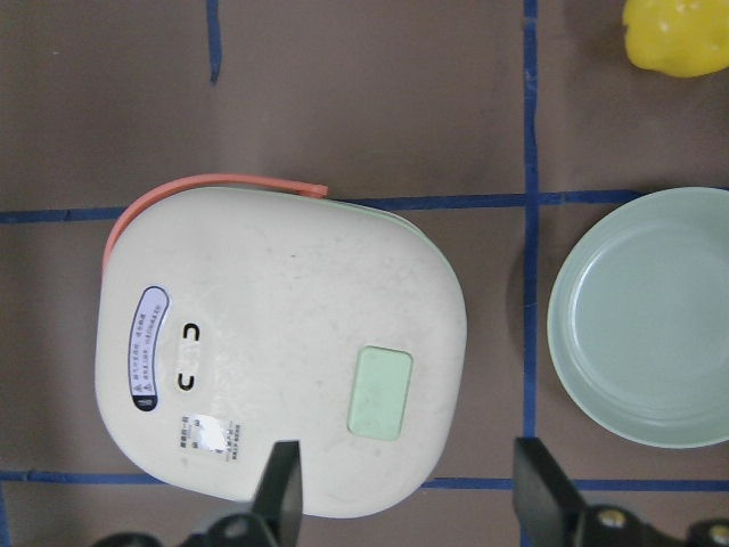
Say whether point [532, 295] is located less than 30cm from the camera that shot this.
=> no
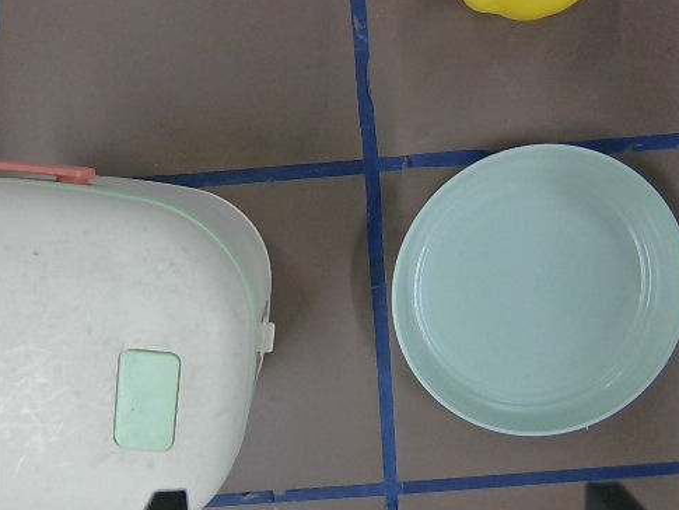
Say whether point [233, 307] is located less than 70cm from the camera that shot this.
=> yes
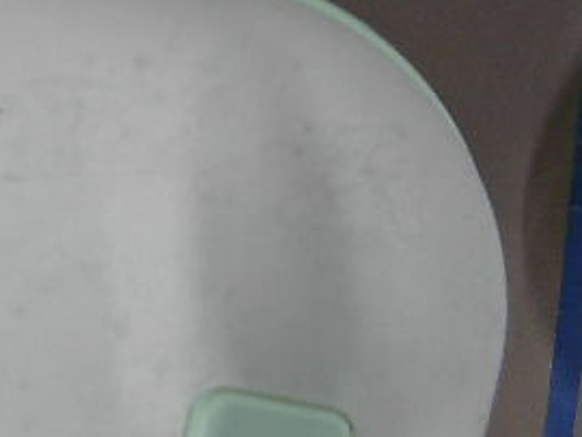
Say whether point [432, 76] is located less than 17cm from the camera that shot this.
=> no
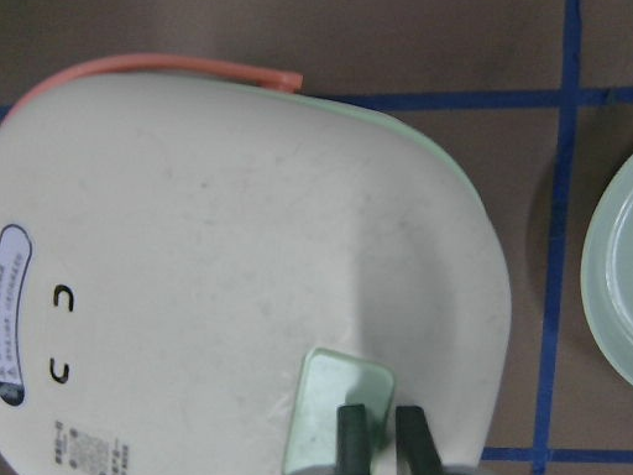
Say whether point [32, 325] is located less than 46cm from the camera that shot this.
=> yes
